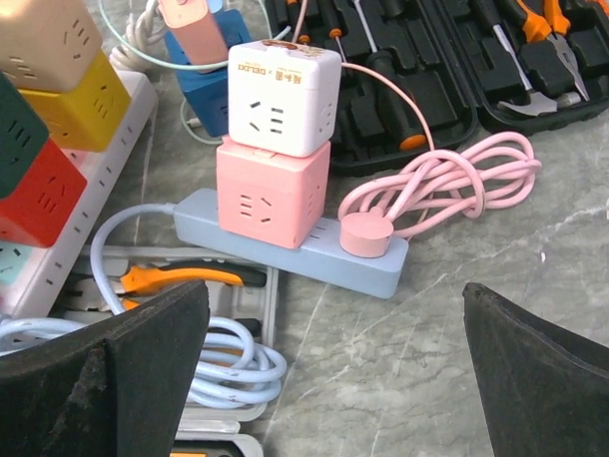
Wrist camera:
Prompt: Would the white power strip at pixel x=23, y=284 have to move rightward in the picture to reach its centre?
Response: yes

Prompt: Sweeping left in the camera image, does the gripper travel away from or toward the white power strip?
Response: toward

